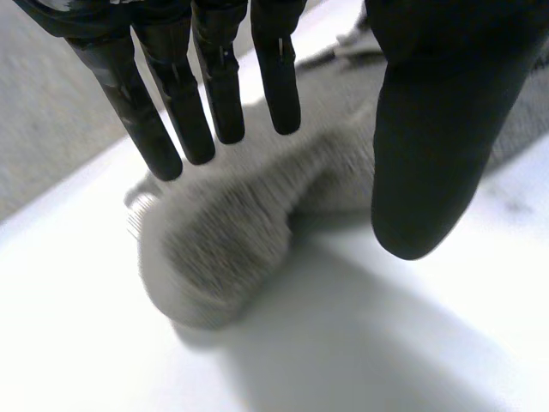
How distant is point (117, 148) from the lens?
0.638m

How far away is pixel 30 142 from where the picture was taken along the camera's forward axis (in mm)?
594

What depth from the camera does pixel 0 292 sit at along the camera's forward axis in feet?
1.204

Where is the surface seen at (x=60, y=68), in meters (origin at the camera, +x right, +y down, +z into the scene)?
(-0.379, -0.248, 0.588)

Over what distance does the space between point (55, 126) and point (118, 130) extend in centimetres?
10.7

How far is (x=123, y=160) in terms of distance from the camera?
564 millimetres

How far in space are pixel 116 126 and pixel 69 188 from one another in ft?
0.532

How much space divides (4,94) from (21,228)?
0.761 ft

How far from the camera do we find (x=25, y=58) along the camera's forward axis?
55.9 centimetres

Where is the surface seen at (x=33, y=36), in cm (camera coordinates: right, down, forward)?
(-40.3, -28.7, 55.6)

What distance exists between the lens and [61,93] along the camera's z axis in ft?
1.964

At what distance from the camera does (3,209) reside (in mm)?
599

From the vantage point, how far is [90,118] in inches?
24.96

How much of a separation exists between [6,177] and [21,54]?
21.1cm

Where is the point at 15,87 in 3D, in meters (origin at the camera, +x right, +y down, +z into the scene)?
(-0.437, -0.205, 0.562)

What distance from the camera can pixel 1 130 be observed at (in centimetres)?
56.7
